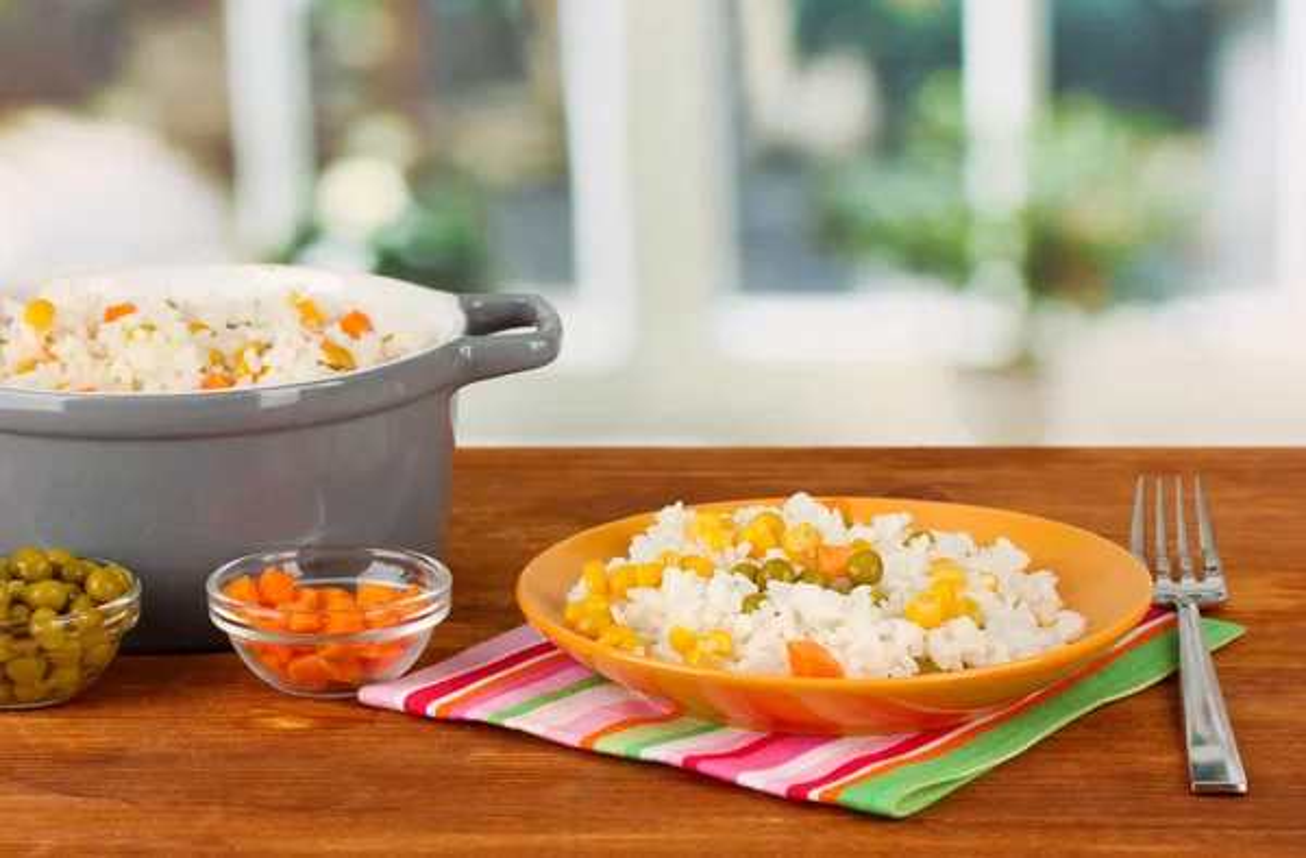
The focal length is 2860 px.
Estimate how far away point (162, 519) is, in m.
0.968
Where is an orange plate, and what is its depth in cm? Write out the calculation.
Location: (863, 700)
Edge pixels: (549, 639), (1141, 617)
Span in pixels = sqrt((1141 - 549)^2 + (639 - 617)^2) = 592 px
Real span: about 17.9 cm
Depth = focal length * real span / span in pixels = 2860 * 17.9 / 592 = 86.5 cm
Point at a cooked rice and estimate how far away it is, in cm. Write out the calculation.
Location: (849, 613)
Edge pixels: (575, 586), (1085, 621)
Span in pixels = sqrt((1085 - 575)^2 + (621 - 586)^2) = 511 px
Real span: about 15.9 cm
Depth = focal length * real span / span in pixels = 2860 * 15.9 / 511 = 89.0 cm
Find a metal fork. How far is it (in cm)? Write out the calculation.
Location: (1193, 650)
Edge pixels: (1159, 480), (1222, 791)
Span in pixels = sqrt((1222 - 1159)^2 + (791 - 480)^2) = 317 px
Real span: about 9.8 cm
Depth = focal length * real span / span in pixels = 2860 * 9.8 / 317 = 88.4 cm
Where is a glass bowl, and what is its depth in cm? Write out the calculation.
Location: (331, 615)
Edge pixels: (214, 623), (449, 606)
Span in pixels = sqrt((449 - 214)^2 + (623 - 606)^2) = 236 px
Real span: about 7.6 cm
Depth = focal length * real span / span in pixels = 2860 * 7.6 / 236 = 92.1 cm
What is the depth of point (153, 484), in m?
0.964
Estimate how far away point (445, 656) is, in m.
0.966
